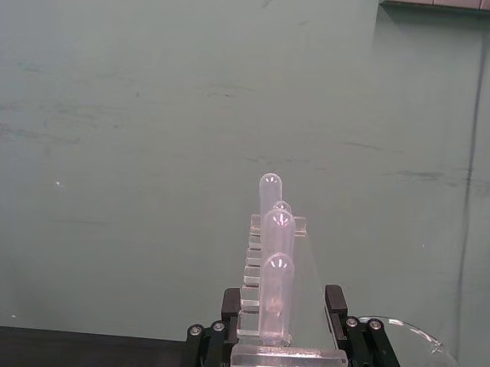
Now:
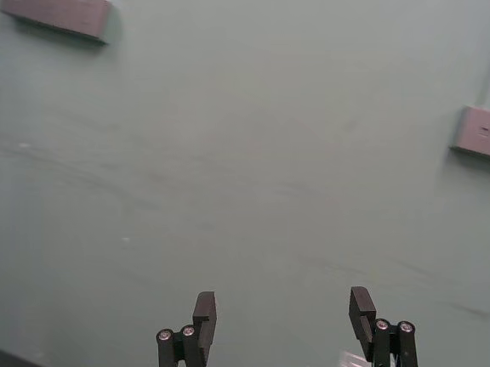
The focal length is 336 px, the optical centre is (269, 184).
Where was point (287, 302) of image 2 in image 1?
[242, 207]
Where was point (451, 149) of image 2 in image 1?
[381, 5]
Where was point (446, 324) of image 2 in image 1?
[398, 193]
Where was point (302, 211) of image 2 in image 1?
[235, 110]
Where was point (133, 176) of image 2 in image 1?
[37, 112]
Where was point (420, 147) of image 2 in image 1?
[348, 10]
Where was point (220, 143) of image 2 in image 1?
[125, 51]
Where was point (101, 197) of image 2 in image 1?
[10, 144]
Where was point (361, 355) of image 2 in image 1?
[324, 239]
